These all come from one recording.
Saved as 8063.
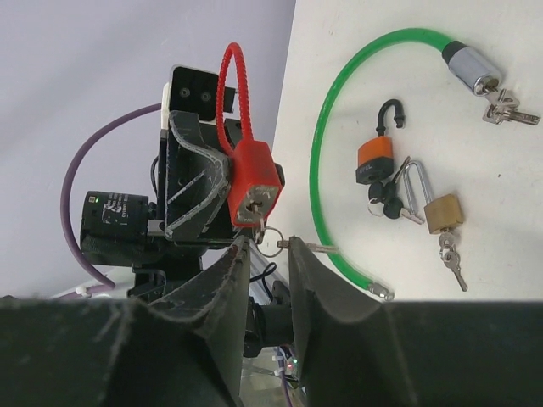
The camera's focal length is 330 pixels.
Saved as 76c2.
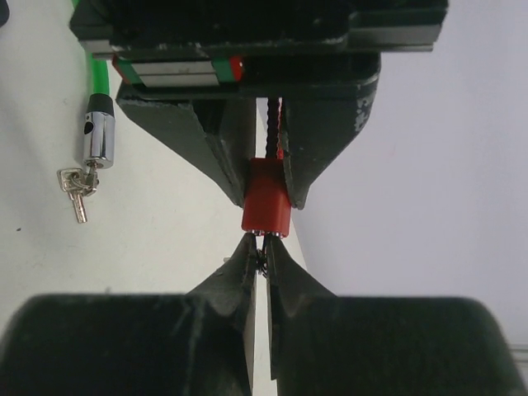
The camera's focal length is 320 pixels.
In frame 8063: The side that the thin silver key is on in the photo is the right.
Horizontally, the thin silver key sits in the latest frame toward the left.
